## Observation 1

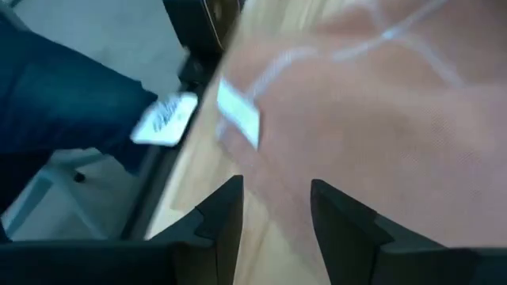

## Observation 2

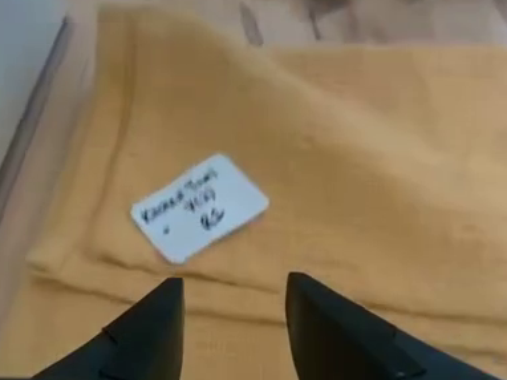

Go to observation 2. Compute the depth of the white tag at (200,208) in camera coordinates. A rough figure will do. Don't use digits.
Seven inches.
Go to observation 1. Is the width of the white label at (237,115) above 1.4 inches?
No.
